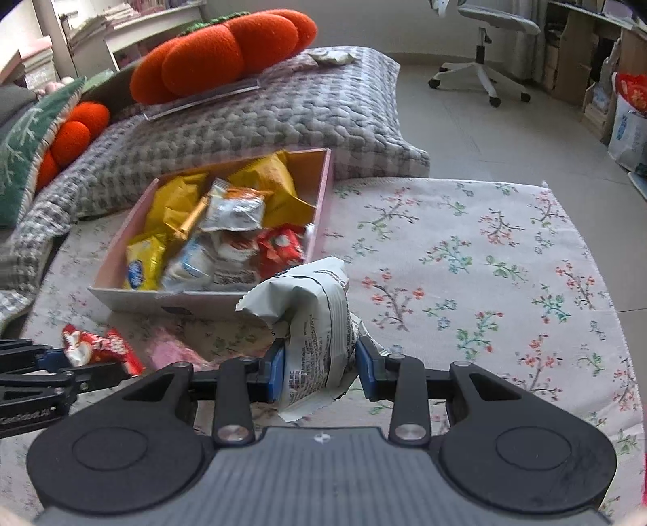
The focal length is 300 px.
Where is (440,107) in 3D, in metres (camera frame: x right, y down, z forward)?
(0.568, -0.791, 1.183)

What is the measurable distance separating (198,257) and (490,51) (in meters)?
2.319

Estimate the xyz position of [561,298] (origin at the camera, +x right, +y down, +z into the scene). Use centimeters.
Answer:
(23.0, 2.2, 21.7)

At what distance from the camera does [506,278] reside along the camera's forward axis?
242 mm

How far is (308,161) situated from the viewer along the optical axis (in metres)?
0.332

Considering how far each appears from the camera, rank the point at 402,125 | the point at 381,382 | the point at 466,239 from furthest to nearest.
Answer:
1. the point at 402,125
2. the point at 466,239
3. the point at 381,382

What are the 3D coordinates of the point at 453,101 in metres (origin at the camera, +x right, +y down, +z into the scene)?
(0.666, -0.865, 1.214)

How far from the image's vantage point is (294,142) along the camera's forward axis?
34.5 centimetres

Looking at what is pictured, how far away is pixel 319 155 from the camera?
327mm

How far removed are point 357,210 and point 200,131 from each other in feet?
0.860

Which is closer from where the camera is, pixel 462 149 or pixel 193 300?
pixel 193 300

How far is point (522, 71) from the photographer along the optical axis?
1.311 m

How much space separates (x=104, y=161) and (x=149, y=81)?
164 mm

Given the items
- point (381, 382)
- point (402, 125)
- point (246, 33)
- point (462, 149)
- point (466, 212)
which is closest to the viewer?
point (381, 382)

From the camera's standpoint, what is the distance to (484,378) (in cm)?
7.6

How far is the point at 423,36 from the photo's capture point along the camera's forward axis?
1.479 meters

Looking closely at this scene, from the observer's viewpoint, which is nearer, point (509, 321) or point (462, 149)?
point (509, 321)

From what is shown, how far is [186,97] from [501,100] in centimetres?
158.1

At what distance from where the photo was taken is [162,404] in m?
0.064

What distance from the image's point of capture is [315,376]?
12.6 centimetres

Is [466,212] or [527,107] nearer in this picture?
[466,212]

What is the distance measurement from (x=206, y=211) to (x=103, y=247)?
21.3cm

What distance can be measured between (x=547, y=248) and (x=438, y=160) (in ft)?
2.595
